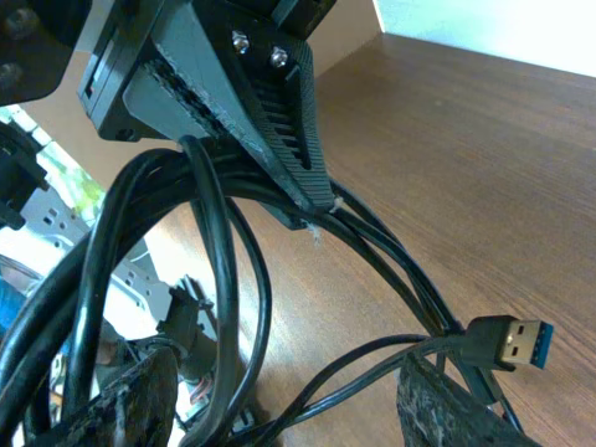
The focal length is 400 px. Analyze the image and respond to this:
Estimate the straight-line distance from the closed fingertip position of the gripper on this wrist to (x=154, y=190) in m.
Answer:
0.059

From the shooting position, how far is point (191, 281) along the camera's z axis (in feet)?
2.432

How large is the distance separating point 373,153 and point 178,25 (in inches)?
26.41

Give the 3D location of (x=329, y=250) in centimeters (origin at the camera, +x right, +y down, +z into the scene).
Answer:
(5.1, 4.3, 65.8)

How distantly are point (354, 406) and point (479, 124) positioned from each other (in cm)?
51.3

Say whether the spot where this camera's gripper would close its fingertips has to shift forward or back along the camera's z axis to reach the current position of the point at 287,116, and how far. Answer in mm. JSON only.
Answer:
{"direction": "forward", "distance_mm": 58}

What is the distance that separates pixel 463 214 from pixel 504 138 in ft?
0.547

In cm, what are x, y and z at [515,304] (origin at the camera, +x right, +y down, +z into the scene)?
(25.9, 9.7, 48.1)

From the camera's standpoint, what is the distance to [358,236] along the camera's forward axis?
0.505 ft

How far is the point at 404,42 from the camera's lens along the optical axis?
99.1 cm

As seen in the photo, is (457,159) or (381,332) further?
(457,159)

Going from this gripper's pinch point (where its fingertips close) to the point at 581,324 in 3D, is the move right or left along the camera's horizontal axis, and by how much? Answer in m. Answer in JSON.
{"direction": "right", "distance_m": 0.310}

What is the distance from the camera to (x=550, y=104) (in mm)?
666

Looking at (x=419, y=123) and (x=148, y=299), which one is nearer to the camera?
(x=148, y=299)

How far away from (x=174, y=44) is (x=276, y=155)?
1.92 inches

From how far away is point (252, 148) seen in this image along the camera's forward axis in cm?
13.2

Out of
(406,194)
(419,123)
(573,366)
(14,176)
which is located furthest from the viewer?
(419,123)

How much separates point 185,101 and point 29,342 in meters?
0.089

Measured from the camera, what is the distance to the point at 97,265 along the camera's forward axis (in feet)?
0.297

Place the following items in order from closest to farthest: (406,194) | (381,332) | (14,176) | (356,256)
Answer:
(14,176)
(381,332)
(356,256)
(406,194)

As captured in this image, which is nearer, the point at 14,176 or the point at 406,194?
the point at 14,176

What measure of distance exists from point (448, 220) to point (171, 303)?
40.5 cm

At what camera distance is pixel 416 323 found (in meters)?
0.517

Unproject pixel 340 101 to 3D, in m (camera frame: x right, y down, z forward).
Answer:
(0.099, -0.284, 0.937)

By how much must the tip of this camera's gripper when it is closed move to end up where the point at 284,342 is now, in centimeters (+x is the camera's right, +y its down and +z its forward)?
(-1.7, 13.5, 48.4)

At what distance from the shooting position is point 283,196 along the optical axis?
0.138m

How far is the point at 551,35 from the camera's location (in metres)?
0.690
